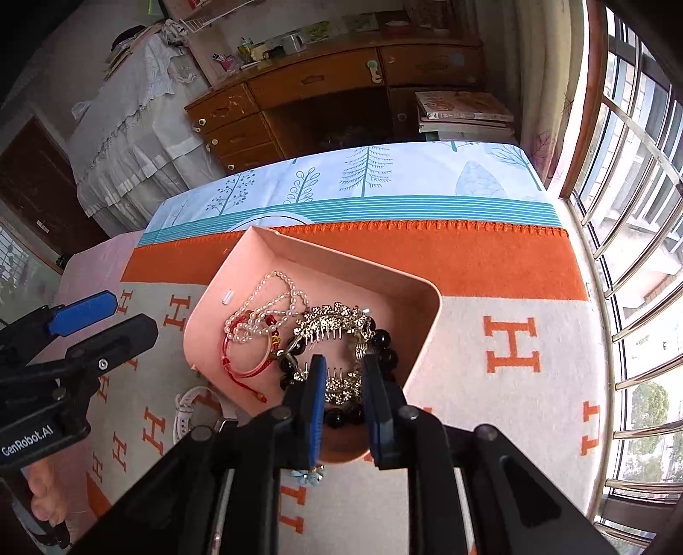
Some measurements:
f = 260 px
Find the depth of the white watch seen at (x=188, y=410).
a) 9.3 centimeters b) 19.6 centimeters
b

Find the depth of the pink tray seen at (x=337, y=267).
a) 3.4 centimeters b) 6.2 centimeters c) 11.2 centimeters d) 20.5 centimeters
d

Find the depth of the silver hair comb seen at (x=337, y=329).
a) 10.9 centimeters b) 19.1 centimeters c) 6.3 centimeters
b

